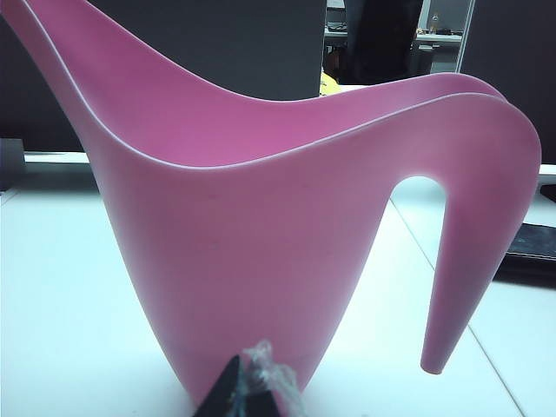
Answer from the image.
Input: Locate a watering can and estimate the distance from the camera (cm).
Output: <261, 216>, 15.6 cm
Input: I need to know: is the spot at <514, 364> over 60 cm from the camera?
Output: no
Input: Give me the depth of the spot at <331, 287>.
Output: Close to 19.1 cm.
